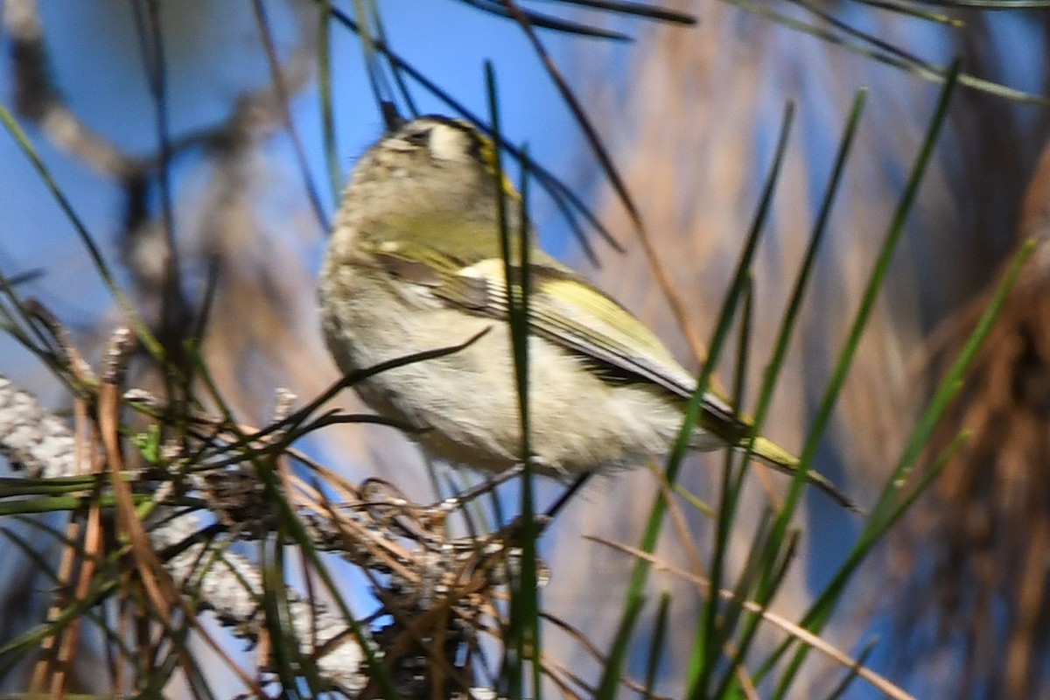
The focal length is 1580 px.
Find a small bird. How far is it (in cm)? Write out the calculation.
Position in the image: (462, 296)
Opposite edges: (340, 208), (852, 506)
Size in the image = √((852 - 340)² + (506 - 208)²) = 592 px
Actual size ≈ 8.3 cm
Depth = focal length × actual size / size in the image = 1580 × 8.3 / 592 = 22.2 cm
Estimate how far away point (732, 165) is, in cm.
25.3
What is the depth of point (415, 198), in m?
0.25
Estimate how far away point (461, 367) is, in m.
0.21
